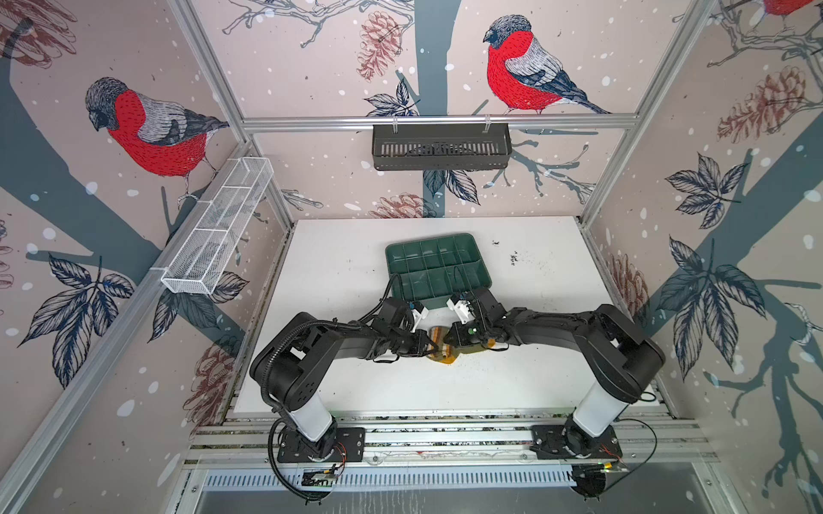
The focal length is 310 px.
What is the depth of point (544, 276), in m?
1.066
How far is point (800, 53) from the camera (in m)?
0.536
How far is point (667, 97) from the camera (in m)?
0.859
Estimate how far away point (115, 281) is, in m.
0.580
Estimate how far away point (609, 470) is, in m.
0.700
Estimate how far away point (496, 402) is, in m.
0.814
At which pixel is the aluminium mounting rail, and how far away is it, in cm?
(650, 437), 67.8 cm
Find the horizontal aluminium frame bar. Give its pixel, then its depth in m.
(581, 121), 0.932 m
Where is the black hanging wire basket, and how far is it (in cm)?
(394, 147), 95.2 cm
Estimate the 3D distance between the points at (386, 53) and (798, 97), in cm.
83.9
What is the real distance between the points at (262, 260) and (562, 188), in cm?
114.6
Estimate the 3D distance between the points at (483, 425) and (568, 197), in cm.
86.6
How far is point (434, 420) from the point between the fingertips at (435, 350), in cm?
17.3
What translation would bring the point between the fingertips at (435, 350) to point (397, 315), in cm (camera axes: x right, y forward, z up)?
-9.9, -11.6, 12.6
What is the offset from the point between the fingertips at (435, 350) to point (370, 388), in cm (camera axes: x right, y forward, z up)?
-17.7, -5.2, -8.3
